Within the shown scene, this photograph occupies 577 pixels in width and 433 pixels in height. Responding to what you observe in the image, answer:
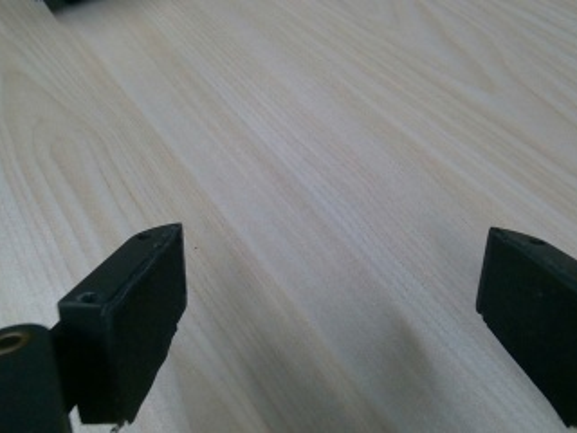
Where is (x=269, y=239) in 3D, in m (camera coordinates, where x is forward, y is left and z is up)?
(0.143, 0.007, -0.008)

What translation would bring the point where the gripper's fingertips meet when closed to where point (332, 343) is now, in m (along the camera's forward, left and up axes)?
(0.014, -0.004, -0.034)

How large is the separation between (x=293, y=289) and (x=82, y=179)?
0.095 meters

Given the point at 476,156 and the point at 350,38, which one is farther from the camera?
the point at 350,38

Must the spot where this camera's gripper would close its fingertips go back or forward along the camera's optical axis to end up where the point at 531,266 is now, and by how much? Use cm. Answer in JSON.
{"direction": "back", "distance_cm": 3.5}

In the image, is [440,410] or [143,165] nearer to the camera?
[440,410]

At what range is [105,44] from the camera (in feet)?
0.628

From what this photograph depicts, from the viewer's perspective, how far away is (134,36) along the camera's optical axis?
193 mm

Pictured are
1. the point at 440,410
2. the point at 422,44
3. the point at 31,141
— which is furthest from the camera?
the point at 422,44

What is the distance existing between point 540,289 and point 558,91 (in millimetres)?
141

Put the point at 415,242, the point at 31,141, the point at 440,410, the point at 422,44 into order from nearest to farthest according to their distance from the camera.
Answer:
the point at 440,410
the point at 415,242
the point at 31,141
the point at 422,44

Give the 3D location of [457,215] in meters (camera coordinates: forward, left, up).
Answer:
(0.146, -0.063, 0.000)

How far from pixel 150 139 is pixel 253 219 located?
58 millimetres

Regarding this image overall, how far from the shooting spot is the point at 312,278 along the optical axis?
136 mm

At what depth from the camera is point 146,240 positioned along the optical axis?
85mm

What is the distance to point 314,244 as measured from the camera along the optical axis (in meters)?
0.142

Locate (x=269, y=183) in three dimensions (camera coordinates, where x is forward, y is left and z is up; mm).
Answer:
(154, 7, 13)

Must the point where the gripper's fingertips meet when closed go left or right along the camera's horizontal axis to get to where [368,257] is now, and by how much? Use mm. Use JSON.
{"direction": "right", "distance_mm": 18}

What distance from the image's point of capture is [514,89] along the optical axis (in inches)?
6.88

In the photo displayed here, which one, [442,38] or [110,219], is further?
[442,38]

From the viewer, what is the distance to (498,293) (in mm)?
88

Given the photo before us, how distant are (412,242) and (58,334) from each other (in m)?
0.113

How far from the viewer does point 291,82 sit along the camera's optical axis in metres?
0.178

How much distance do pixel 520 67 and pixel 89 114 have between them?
0.646 feet

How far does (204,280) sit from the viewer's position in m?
0.136

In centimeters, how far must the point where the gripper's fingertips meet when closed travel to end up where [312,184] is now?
4.5

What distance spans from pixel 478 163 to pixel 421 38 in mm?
75
